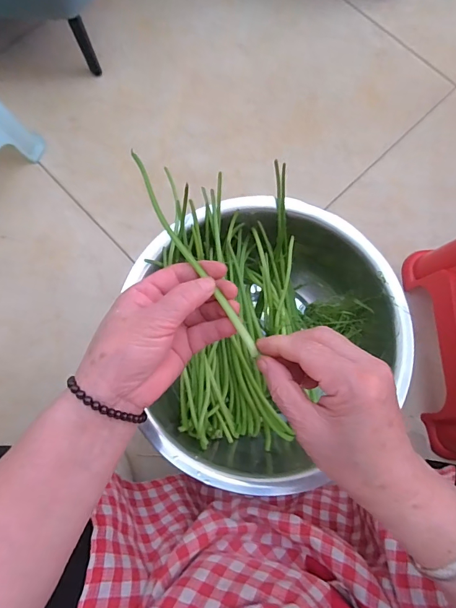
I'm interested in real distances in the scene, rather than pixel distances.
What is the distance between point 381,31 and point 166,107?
534mm

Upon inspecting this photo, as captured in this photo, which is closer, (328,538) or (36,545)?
(36,545)

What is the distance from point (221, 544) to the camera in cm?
43.4

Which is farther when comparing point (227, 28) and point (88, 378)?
point (227, 28)

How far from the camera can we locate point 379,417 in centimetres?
23.2

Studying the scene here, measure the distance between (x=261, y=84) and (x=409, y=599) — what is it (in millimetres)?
935

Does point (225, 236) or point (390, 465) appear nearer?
point (390, 465)

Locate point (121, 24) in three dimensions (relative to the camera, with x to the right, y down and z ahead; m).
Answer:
(-0.253, -0.665, 0.949)

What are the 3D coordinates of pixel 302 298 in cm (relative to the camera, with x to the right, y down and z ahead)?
(10.9, -0.8, 58.2)

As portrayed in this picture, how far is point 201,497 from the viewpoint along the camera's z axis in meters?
0.545

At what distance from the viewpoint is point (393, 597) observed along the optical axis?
0.361 metres

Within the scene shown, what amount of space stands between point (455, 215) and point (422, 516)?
72.1 centimetres

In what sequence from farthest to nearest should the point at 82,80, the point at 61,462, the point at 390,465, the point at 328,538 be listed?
the point at 82,80
the point at 328,538
the point at 61,462
the point at 390,465

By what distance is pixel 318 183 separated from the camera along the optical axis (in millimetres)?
862

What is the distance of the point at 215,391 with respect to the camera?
19.27 inches

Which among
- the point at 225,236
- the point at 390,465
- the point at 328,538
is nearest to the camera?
the point at 390,465

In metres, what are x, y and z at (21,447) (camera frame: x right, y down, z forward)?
(-0.134, 0.093, 0.259)

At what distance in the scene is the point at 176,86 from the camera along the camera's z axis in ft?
2.957

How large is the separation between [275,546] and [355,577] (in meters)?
0.096

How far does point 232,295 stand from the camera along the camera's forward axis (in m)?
0.299

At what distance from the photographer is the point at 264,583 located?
35.7 centimetres

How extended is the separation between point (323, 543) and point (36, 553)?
27.4 cm

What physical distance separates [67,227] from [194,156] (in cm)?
30.7
